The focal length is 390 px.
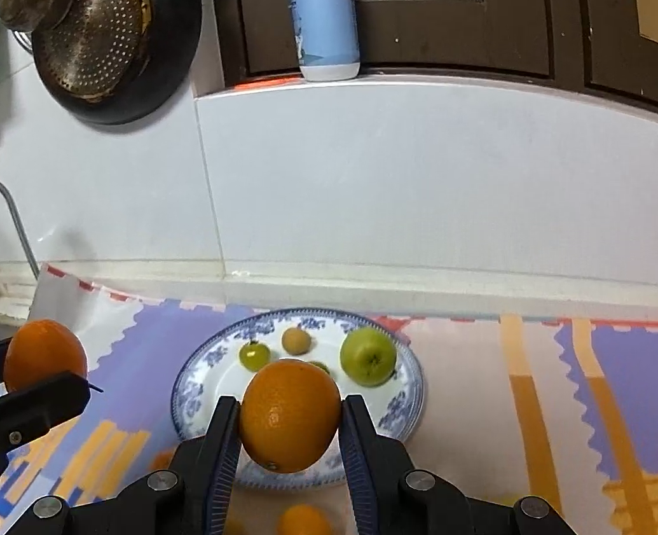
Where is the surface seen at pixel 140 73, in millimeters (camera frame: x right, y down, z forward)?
(-172, -189, 308)

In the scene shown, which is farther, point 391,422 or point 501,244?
point 501,244

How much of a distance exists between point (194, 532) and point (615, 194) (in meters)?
0.430

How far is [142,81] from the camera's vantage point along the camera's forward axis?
31.6cm

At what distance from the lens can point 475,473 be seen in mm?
244

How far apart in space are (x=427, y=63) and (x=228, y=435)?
0.397 m

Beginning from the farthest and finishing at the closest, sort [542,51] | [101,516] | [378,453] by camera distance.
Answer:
[542,51]
[378,453]
[101,516]

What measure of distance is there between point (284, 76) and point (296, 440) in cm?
38.4

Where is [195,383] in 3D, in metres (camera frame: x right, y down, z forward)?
(-0.120, 0.104, 0.329)

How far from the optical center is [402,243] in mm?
391

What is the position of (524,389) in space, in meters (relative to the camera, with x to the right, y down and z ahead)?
(0.182, 0.106, 0.315)

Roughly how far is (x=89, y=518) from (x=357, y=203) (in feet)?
1.156

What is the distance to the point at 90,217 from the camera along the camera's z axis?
44.1cm

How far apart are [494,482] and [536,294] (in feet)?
0.690

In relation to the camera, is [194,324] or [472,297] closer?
[472,297]

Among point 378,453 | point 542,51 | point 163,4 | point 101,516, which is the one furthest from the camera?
point 542,51

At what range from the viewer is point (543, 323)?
0.375 metres

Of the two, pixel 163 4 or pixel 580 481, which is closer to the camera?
pixel 580 481

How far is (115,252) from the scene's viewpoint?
463mm

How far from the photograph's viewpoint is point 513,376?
13.01 inches

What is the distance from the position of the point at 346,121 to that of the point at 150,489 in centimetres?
33.6

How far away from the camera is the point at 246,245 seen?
424 mm

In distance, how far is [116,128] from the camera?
37.7 cm
